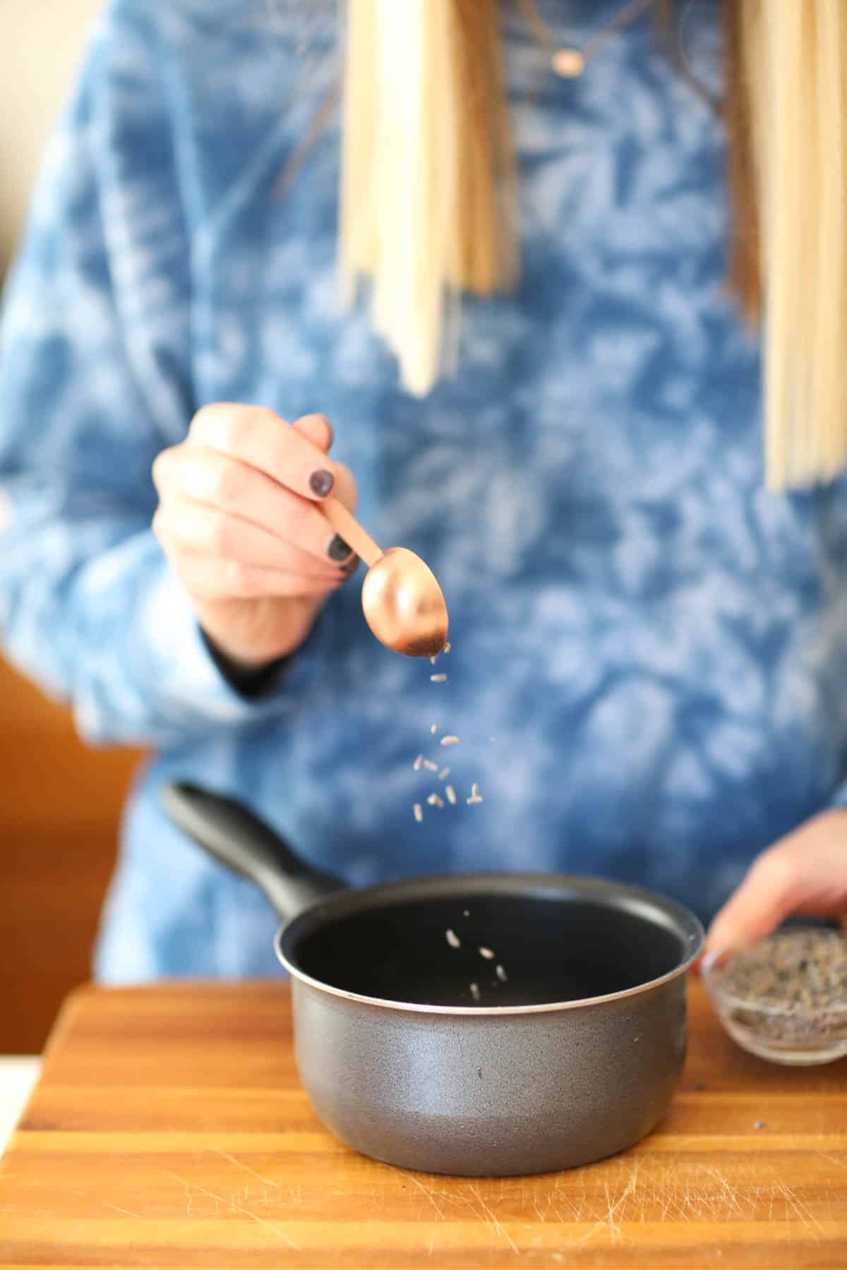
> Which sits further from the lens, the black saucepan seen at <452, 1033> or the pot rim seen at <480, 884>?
the pot rim
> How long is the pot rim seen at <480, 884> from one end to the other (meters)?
~0.171 m
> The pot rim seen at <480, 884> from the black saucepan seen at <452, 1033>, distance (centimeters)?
~13.9 cm
